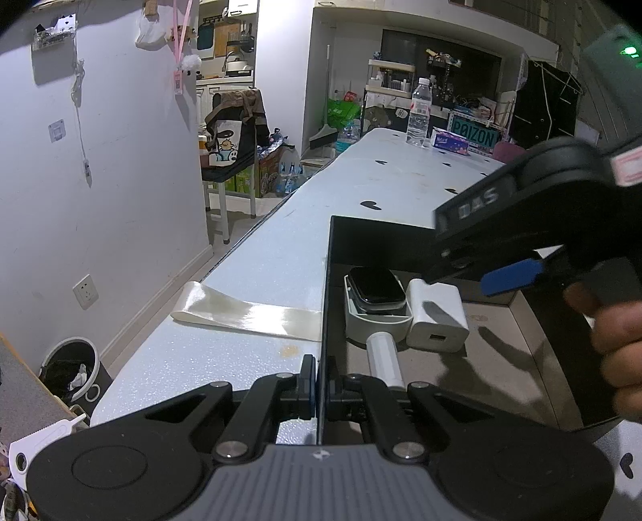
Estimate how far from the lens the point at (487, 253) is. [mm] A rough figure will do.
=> 121
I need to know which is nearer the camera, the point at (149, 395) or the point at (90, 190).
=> point at (149, 395)
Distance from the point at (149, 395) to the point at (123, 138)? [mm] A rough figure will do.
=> 970
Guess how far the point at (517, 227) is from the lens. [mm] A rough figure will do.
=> 97
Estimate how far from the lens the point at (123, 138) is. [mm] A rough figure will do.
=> 729
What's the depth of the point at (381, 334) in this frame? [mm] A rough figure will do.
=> 195
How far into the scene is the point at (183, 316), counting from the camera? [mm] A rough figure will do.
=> 209
